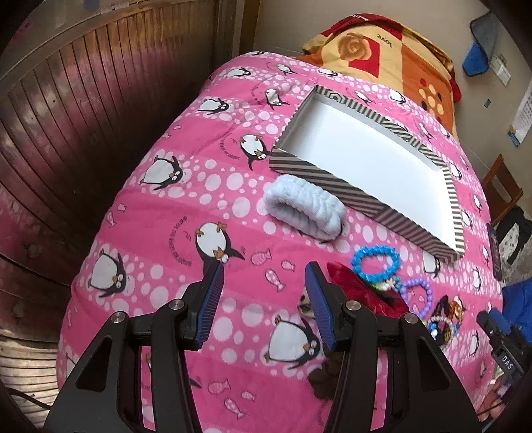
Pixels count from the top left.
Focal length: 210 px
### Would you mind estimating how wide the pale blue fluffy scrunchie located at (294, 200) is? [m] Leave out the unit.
0.048

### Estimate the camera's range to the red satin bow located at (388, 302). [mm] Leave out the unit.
152

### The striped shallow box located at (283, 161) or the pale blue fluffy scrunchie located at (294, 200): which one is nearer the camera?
pale blue fluffy scrunchie

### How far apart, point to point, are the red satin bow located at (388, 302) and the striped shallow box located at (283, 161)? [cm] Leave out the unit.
18.6

